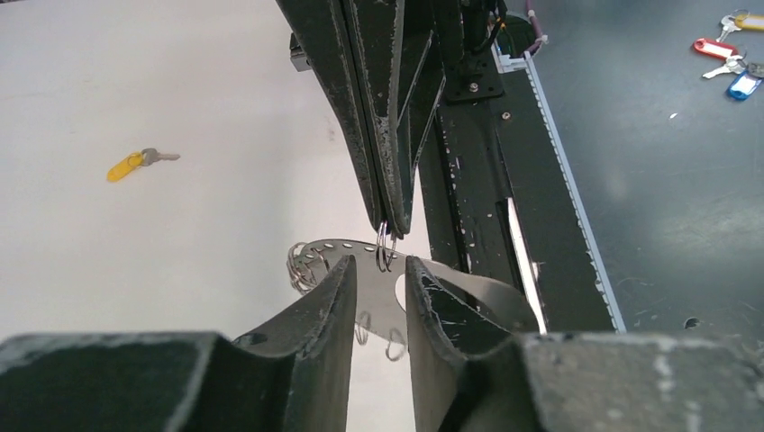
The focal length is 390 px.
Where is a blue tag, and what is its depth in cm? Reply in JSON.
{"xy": [743, 85], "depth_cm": 43.8}
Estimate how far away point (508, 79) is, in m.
0.477
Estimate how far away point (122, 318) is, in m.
0.398
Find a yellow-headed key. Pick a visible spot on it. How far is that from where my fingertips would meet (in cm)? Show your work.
Where the fingertips would meet: pixel (380, 263), depth: about 14.9 cm
Yellow-headed key: pixel (131, 162), depth: about 48.3 cm
Forward = object depth - fingertip depth = 48.3 - 14.9 = 33.4 cm
Right of the fingertips: about -31.7 cm
Down from the fingertips: about -8.7 cm
Total distance = sqrt(forward^2 + right^2 + down^2) = sqrt(33.4^2 + (-31.7)^2 + (-8.7)^2) = 46.9 cm
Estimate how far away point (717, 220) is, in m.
0.380
